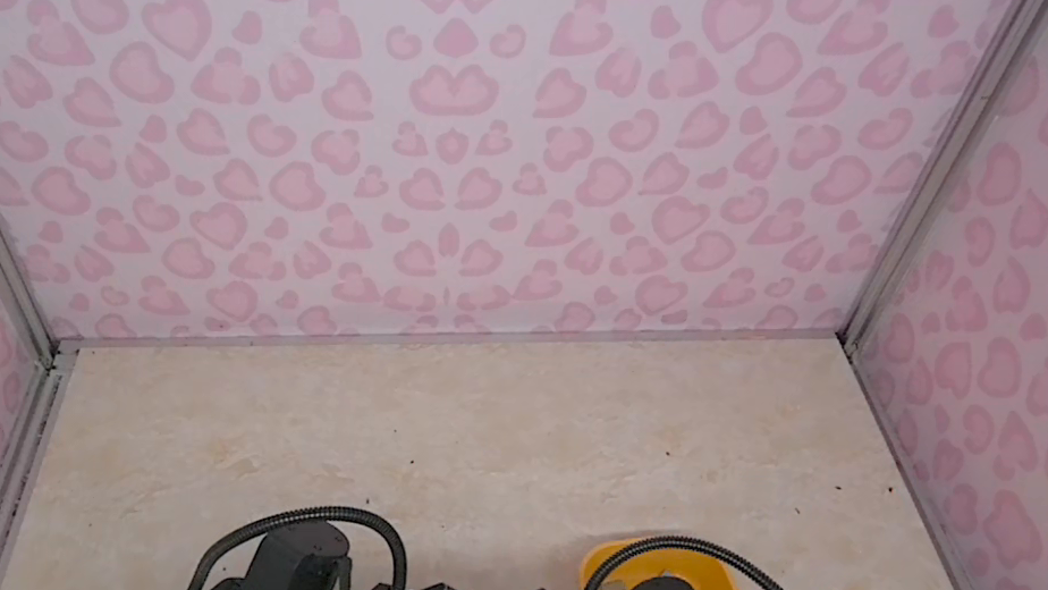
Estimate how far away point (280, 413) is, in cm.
115.5
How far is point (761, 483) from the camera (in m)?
1.076
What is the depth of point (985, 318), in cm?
101.7
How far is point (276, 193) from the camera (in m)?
1.087
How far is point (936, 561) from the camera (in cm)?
103.3
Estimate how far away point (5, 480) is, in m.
1.136
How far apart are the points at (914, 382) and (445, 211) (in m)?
0.678
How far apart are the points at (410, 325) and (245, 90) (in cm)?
40.9
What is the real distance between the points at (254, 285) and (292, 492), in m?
0.317
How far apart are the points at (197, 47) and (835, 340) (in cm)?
96.2
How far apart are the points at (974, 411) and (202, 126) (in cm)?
99.7
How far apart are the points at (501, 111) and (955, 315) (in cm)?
62.5
